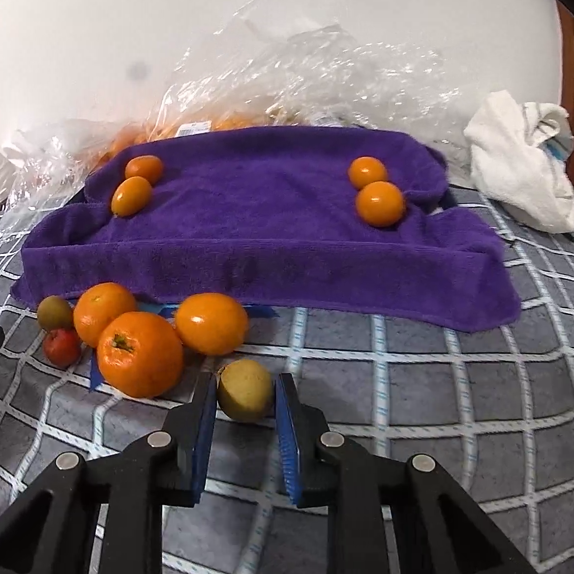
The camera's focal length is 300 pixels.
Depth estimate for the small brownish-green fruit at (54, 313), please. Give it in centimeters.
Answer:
16.8 cm
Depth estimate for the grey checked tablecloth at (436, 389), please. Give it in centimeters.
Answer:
11.7 cm
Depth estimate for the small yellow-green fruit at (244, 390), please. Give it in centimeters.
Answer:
10.6 cm
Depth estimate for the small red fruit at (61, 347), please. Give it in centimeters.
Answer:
15.1 cm
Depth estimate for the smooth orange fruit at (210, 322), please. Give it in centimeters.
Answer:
13.8 cm
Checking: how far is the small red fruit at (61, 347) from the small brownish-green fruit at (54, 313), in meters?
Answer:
0.031 m
